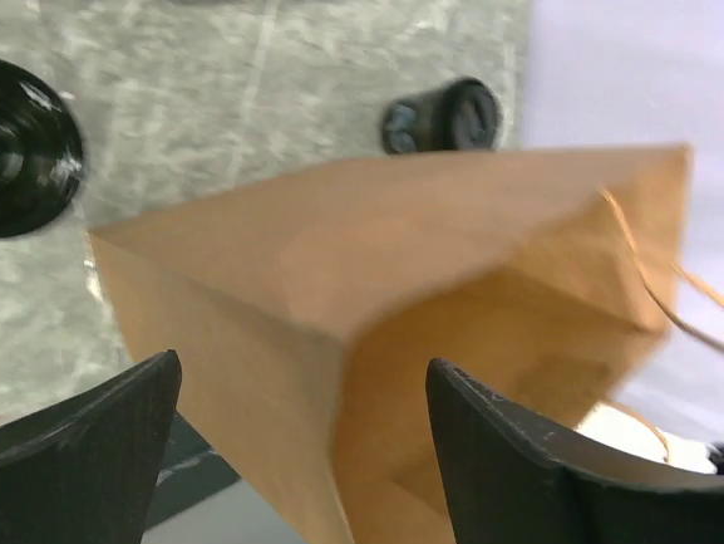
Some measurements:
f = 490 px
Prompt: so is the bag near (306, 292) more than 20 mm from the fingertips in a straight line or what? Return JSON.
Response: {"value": true}

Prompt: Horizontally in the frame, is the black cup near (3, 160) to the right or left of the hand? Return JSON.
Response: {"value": "left"}

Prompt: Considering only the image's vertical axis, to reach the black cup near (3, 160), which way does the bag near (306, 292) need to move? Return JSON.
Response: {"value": "up"}

